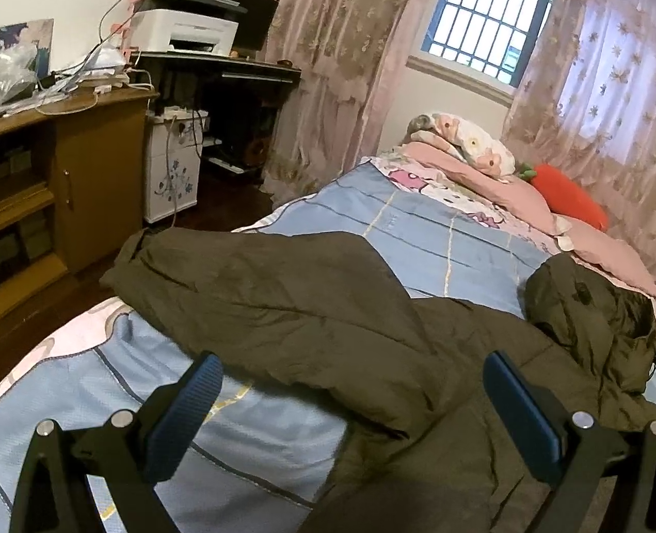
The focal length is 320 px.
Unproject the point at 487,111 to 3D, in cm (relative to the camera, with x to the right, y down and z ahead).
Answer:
(74.4, -73.9, 123.9)

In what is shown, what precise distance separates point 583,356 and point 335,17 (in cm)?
165.0

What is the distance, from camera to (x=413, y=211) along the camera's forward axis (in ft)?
2.259

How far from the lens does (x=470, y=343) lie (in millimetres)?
322

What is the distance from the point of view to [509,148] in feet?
4.021

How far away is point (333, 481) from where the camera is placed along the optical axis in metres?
0.177

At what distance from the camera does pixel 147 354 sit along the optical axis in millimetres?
233

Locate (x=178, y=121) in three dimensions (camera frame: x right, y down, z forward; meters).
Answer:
(-0.567, -0.536, 1.009)

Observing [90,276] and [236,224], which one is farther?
[236,224]

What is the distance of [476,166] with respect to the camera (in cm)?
103.4

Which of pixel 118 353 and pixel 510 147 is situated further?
pixel 510 147

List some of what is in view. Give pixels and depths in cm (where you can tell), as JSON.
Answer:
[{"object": "bed", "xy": [454, 244], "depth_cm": 60.7}, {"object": "orange carrot cushion", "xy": [568, 192], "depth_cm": 110.7}, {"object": "printer", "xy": [186, 27], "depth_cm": 80.1}, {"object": "wooden cabinet", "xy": [41, 182]}, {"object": "barred window", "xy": [495, 1]}, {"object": "large olive-green padded jacket", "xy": [330, 316], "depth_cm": 25.7}]

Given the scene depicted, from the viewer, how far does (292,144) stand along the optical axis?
1603 mm

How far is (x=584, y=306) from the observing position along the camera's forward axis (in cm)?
37.0

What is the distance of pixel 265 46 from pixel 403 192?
142.5 centimetres

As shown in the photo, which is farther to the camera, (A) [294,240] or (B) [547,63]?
(B) [547,63]

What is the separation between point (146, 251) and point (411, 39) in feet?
4.997

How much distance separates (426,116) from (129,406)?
126.0 cm
